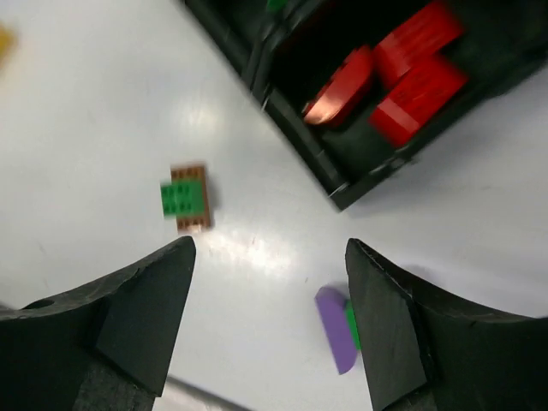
From where the picture was taken, point 531,313 is about 25.2 cm away.
In the comparison between point 68,45 and point 349,137, the closer to the camera is point 349,137.
Point 407,92 appears at a camera distance of 23.0 cm.
When point 515,264 and point 232,308 are compared by camera distance, the farther is point 232,308.
